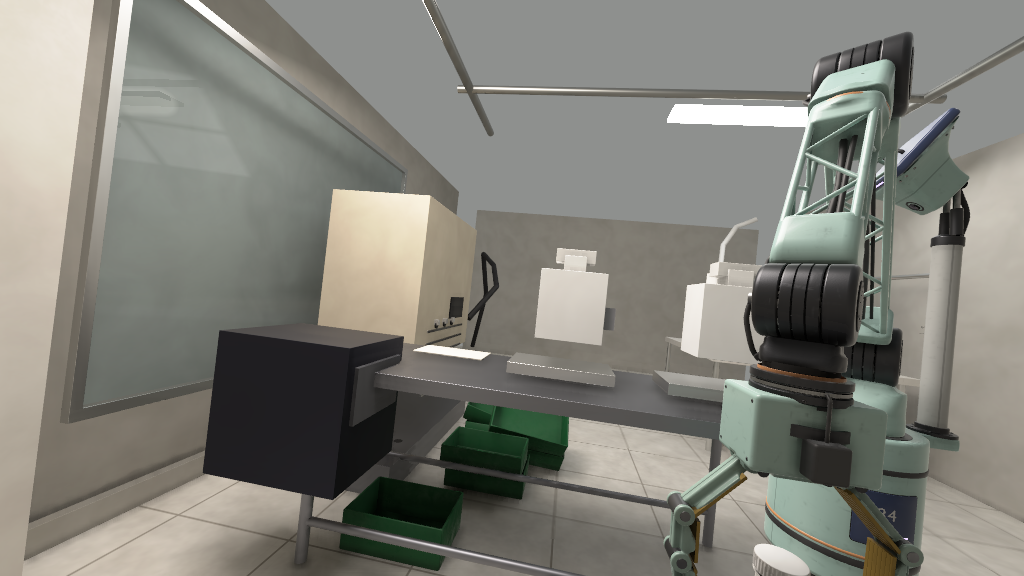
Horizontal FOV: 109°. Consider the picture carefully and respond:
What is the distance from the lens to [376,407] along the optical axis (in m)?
1.557

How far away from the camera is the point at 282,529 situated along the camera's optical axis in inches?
70.06

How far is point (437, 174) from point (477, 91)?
2544mm

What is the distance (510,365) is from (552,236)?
6.010m

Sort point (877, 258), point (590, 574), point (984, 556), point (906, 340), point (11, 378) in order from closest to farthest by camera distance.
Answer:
point (11, 378)
point (590, 574)
point (984, 556)
point (906, 340)
point (877, 258)

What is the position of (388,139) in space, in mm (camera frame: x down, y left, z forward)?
(-1579, 1313, 3952)

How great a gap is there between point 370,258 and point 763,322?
241.5cm

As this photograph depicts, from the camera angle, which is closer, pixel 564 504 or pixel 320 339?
pixel 320 339

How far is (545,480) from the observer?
2.127m

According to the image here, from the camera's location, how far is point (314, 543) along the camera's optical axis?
5.609 ft

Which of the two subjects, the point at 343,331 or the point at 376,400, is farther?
the point at 343,331

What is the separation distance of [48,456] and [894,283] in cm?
643.1

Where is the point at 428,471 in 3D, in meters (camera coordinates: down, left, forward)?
(1.225, 0.557, 2.481)

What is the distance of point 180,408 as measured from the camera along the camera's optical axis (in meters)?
2.062

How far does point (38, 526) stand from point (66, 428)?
14.43 inches

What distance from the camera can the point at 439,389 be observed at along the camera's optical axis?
147.2cm

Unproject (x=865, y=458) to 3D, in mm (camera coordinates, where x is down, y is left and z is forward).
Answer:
(163, -338, 356)

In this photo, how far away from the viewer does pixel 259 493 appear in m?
2.044

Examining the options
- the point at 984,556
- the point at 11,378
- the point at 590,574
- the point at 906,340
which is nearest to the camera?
the point at 11,378

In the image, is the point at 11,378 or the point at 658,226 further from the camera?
the point at 658,226

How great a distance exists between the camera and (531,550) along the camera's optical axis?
181.7cm

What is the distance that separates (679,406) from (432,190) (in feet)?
15.048

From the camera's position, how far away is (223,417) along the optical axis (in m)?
1.415
